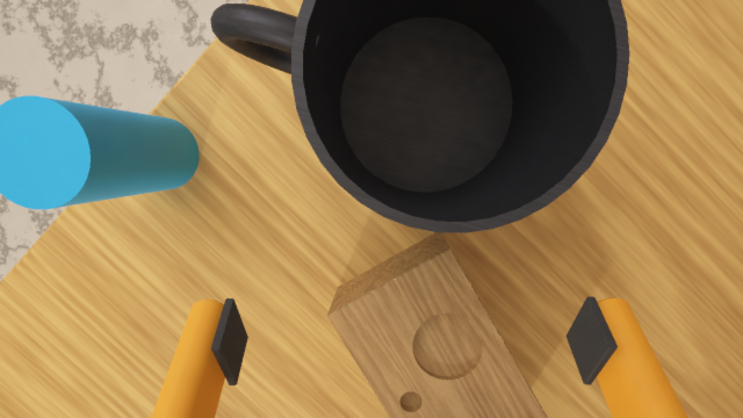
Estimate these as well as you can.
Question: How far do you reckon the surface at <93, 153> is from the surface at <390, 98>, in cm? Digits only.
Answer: 12

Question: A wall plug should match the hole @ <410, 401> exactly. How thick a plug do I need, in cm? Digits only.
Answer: 1

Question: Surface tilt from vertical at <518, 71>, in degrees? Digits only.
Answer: 0

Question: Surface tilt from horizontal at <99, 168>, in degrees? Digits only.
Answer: 90

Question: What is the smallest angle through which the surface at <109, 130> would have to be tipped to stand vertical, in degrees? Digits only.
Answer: 0

